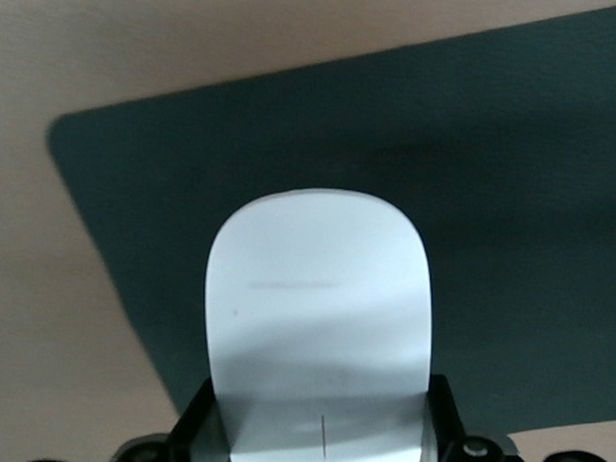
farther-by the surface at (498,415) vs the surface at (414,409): 69 millimeters
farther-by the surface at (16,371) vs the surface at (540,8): 94 millimeters
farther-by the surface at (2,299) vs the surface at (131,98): 47 millimeters
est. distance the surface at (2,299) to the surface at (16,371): 37 millimeters
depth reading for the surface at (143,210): 182 millimeters
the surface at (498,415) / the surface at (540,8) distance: 159 millimeters
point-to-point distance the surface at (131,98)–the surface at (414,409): 124 millimeters
